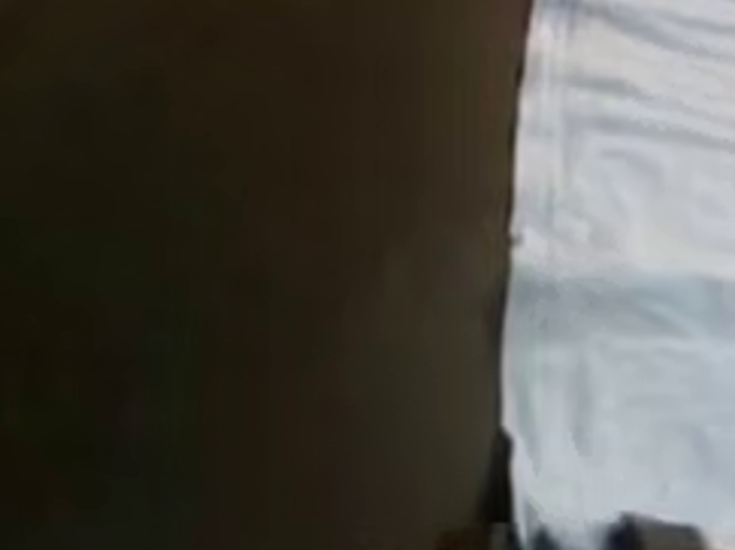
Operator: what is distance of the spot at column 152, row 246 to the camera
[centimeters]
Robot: 32.0 centimeters
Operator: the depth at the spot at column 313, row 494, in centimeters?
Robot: 24.6 centimeters
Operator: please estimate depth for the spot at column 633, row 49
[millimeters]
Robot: 424 millimeters
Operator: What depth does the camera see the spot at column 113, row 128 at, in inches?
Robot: 14.5 inches
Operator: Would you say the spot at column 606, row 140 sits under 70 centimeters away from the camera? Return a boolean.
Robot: true
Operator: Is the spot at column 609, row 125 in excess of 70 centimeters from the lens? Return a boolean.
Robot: false
